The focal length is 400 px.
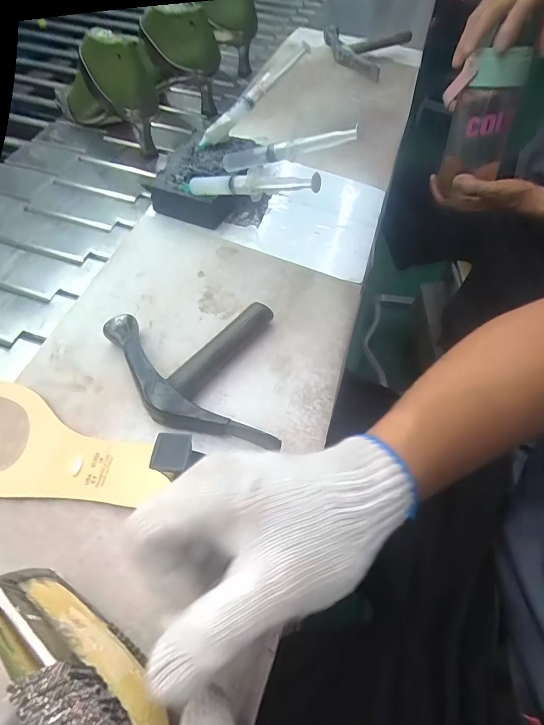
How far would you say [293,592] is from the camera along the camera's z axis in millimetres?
173

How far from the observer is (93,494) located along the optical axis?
0.27 m

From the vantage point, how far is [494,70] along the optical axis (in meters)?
0.51

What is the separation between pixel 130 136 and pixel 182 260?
14.53 inches

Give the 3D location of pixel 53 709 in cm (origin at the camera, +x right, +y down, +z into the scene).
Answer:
(-8.1, 12.9, 14.9)

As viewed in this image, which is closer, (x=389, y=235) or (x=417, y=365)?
(x=389, y=235)

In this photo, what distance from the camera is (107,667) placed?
18.1 centimetres

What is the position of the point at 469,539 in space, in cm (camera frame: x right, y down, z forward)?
(16.1, 14.5, 32.6)

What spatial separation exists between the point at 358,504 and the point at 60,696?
0.466 ft

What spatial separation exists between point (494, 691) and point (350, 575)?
19.7 centimetres

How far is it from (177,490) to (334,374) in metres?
0.18

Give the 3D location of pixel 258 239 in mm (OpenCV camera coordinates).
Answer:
(-14, -131, 426)

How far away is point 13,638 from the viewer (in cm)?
16.6

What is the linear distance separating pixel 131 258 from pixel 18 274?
0.515 feet

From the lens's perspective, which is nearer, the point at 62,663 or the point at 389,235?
the point at 62,663

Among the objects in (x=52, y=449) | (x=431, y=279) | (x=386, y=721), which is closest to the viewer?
(x=52, y=449)

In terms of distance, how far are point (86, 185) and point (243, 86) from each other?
1.403 feet

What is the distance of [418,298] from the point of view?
123.7cm

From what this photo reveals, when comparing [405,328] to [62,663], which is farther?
[405,328]

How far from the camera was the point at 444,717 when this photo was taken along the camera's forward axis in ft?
1.01

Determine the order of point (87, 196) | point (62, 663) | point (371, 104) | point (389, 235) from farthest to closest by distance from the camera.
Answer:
1. point (389, 235)
2. point (371, 104)
3. point (87, 196)
4. point (62, 663)

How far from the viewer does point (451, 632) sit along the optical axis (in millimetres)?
322

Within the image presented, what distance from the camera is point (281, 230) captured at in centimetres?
43.7
